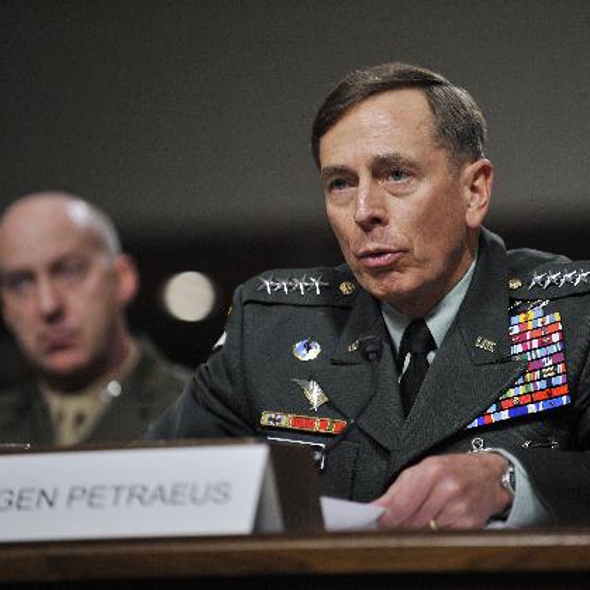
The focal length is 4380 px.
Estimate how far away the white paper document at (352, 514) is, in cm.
385.9
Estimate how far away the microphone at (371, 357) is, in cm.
423.8
